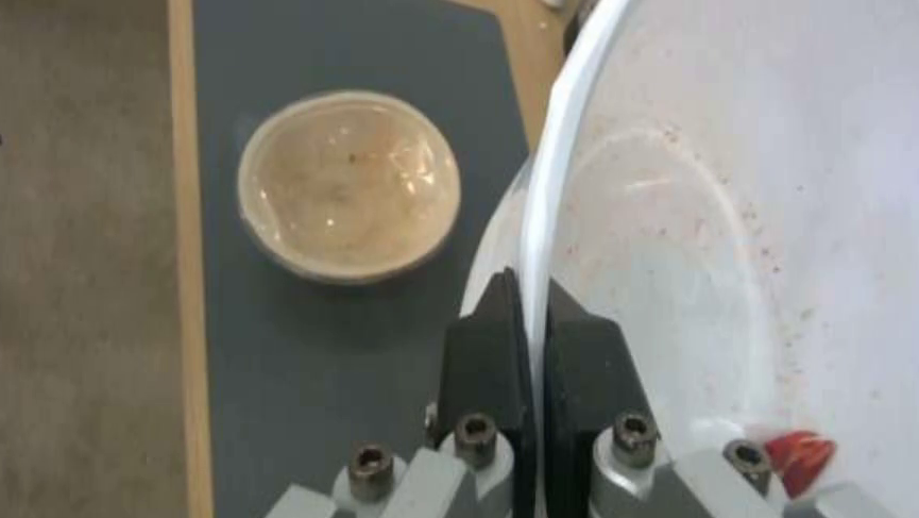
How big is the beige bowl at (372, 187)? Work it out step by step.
True size ≈ 20.8 cm
Opposite edges: (238, 187), (459, 187)
Size in the image = 459 − 238 = 221 px
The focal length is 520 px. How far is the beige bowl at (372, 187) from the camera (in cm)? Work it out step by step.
Depth = focal length × true size / size in the image = 520 × 20.8 / 221 = 48.9 cm
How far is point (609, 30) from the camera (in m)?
0.13
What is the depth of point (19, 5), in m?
1.23
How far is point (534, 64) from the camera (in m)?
0.76
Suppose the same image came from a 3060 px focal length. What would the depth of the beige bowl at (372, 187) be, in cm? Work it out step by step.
Depth = focal length × true size / size in the image = 3060 × 20.8 / 221 = 288.0 cm
